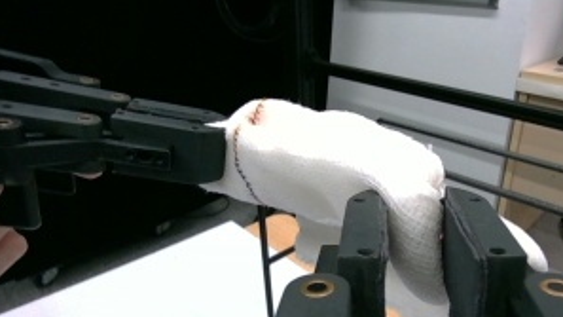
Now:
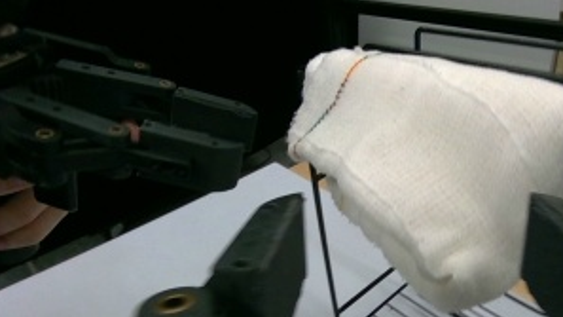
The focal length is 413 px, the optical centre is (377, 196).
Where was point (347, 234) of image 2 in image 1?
hidden
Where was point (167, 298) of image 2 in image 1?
on the gripper
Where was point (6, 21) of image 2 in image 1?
out of view
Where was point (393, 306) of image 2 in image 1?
out of view
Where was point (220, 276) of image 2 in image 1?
on the gripper
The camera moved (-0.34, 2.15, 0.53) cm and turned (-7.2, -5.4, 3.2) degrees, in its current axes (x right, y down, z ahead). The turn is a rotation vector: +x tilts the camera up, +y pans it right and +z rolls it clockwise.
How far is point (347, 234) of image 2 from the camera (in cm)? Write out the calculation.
In image 1: hidden, so can't triangulate
Depth ≈ 51.6 cm
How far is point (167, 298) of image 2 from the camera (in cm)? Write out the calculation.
In image 1: it moves with the camera, so can't triangulate
Depth ≈ 6.8 cm
